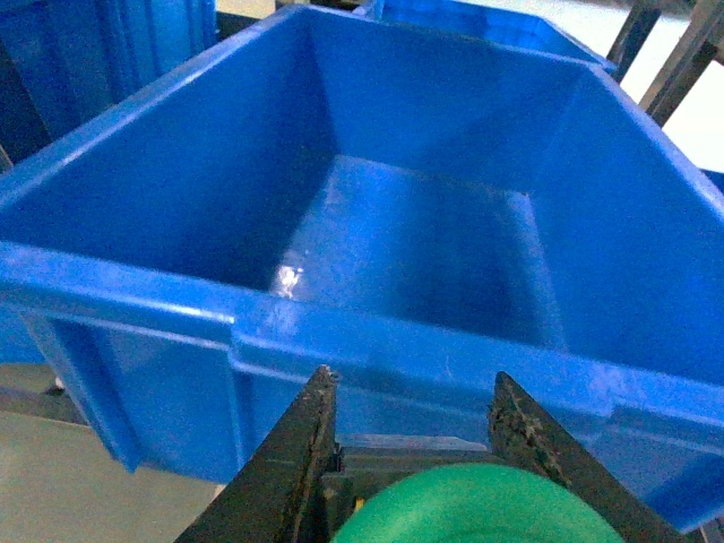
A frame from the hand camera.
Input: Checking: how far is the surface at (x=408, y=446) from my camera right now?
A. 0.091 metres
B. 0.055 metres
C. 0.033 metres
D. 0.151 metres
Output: A. 0.091 metres
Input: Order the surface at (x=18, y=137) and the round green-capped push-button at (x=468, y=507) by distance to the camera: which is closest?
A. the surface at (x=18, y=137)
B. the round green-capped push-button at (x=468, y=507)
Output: B. the round green-capped push-button at (x=468, y=507)
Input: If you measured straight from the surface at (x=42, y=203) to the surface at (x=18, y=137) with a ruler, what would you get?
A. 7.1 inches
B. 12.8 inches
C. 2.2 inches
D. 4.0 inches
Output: B. 12.8 inches
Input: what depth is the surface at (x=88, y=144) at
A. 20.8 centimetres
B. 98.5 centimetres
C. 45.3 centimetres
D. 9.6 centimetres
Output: A. 20.8 centimetres
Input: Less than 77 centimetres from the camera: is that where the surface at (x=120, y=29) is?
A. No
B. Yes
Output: B. Yes
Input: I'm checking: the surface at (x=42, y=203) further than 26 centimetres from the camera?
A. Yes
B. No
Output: B. No
